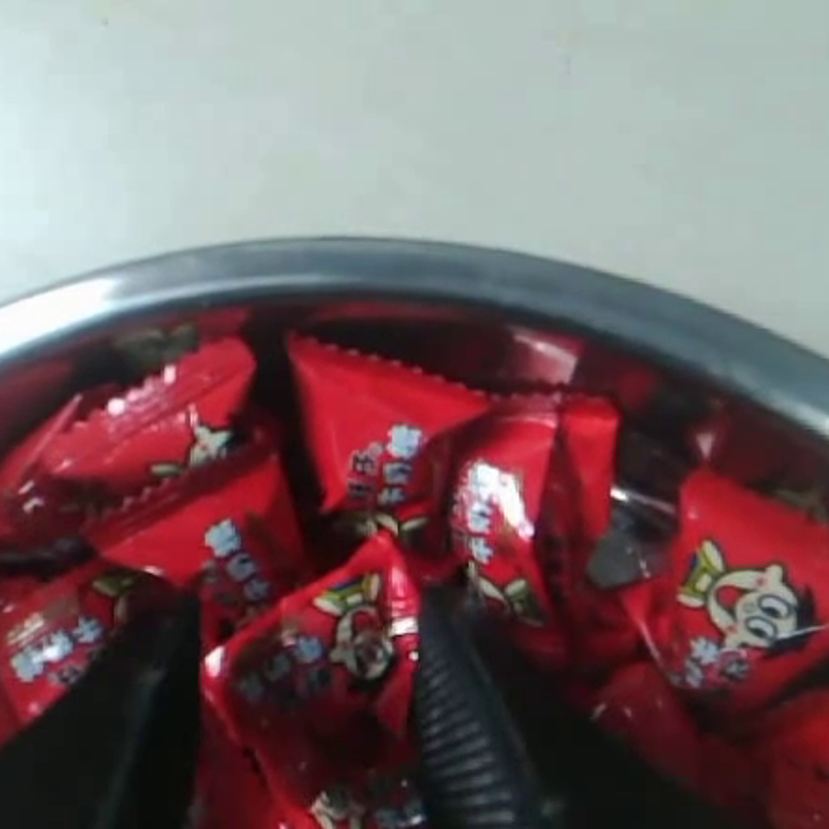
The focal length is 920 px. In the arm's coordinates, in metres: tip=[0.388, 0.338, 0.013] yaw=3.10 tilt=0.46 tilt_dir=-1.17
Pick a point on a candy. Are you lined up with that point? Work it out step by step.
Candy: pixel (381, 419)
Where the gripper would land: (319, 643)
Error right in the picture ≈ 0.009 m
Error up in the picture ≈ 0.031 m
Picture right, in the arm's axes = (cos(yaw), sin(yaw)) = (cos(3.10), sin(3.10)) = (-0.999, 0.042)
Picture up, in the arm's axes = (-sin(yaw), cos(yaw)) = (-0.042, -0.999)
Move = error right · picture right + error up · picture up = 0.009 · (-0.999, 0.042) + 0.031 · (-0.042, -0.999) = (-0.010, -0.031) m
Goal = tip + move = (0.388, 0.338) + (-0.010, -0.031) = (0.378, 0.307) m
Length of the move = √((-0.010)² + (-0.031)²) = 0.033 m
Lined up (within 0.02 m)? 0.033 ≥ 0.02, so no
